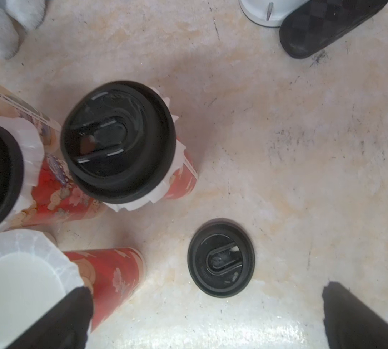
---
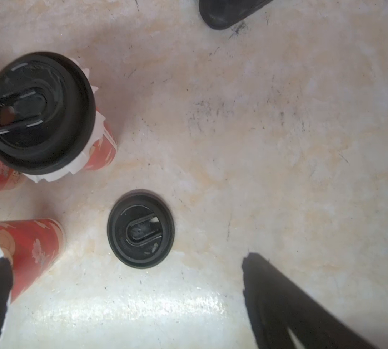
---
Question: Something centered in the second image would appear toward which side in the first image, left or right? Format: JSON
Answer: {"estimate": "right"}

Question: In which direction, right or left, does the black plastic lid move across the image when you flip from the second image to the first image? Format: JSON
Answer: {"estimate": "right"}

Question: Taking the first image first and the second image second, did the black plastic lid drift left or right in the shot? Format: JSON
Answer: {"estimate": "left"}

